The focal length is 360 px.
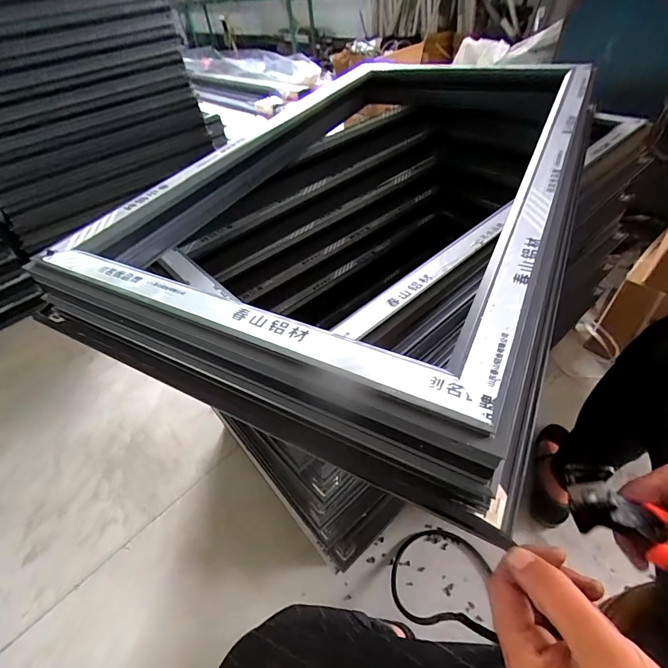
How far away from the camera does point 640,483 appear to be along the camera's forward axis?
0.920ft

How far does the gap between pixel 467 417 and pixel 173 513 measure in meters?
0.904

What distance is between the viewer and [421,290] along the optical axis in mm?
418

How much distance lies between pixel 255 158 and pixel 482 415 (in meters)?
0.605

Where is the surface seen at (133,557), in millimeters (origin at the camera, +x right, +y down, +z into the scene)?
(-459, 511, 830)

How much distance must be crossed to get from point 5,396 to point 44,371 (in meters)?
0.128

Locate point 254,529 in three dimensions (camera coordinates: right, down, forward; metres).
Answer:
(-0.185, 0.453, 0.841)

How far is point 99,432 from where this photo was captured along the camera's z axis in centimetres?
102.5

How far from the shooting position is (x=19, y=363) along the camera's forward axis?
1.252 m

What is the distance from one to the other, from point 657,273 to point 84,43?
2.120 m

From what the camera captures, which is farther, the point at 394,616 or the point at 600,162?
the point at 394,616

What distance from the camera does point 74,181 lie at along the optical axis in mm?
1644

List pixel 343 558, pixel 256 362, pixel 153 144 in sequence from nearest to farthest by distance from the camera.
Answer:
pixel 256 362
pixel 343 558
pixel 153 144

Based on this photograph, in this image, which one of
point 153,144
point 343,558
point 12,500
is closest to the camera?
point 343,558

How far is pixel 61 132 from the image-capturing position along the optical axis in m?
1.533

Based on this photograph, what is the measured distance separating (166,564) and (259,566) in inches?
8.42

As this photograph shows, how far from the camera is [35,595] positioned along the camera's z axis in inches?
31.07

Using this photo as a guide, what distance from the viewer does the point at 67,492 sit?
94.7cm

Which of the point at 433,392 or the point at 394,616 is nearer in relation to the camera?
the point at 433,392

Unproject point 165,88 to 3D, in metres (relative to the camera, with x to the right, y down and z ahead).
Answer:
(-0.691, -1.007, 1.489)

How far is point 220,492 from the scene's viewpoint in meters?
0.895

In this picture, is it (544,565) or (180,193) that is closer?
(544,565)

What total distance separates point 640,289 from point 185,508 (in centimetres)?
125.8
